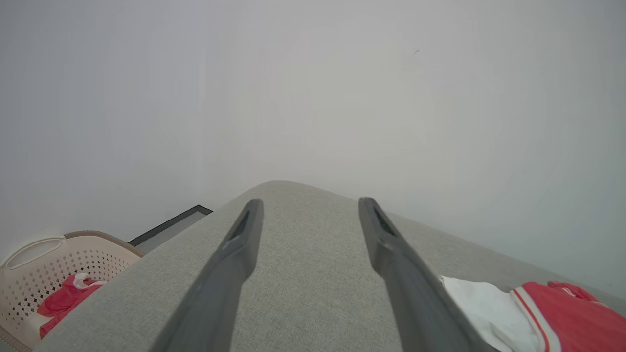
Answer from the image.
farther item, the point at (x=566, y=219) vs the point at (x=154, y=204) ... point at (x=154, y=204)
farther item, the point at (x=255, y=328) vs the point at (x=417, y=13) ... point at (x=417, y=13)
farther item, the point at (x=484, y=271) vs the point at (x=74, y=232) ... point at (x=74, y=232)
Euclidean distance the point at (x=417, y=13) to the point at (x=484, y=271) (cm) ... 50.4
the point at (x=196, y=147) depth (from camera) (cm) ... 84.7
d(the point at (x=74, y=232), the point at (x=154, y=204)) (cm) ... 23.3
